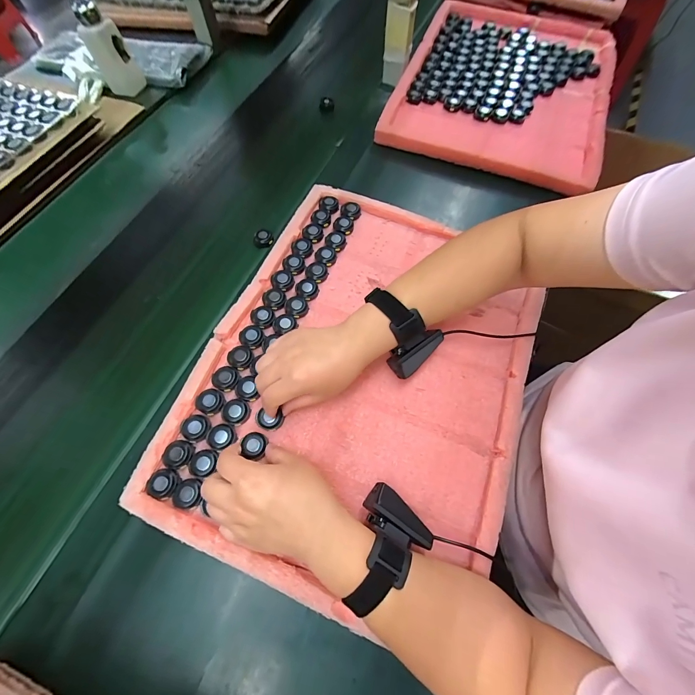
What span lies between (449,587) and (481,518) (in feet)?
0.323

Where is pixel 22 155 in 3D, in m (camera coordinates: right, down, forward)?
(-0.549, -0.324, 0.543)

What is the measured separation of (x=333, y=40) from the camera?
0.910 meters

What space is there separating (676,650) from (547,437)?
0.161m

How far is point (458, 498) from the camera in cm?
34.6

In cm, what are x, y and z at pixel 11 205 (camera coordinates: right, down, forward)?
(-58.3, -24.6, 55.8)

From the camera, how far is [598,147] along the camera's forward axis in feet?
1.796

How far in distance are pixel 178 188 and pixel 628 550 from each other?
30.94 inches

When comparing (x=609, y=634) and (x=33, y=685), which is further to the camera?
(x=33, y=685)

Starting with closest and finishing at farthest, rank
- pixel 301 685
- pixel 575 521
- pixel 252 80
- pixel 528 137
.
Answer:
pixel 575 521
pixel 301 685
pixel 528 137
pixel 252 80

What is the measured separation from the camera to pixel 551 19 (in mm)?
755

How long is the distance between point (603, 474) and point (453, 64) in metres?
0.801

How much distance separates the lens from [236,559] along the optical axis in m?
0.308

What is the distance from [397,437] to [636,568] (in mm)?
212

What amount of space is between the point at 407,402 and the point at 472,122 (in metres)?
0.569

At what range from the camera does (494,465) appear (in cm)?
35.2

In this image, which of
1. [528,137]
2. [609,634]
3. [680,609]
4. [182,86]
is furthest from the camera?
[182,86]

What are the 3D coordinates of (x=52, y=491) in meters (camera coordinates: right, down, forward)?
(-0.370, 0.181, 0.403)

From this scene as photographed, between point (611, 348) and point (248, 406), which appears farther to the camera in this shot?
point (248, 406)

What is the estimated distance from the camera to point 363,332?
334mm

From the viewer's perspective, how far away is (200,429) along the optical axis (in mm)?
360

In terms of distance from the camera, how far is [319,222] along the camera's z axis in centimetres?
48.5

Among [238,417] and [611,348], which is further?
[238,417]
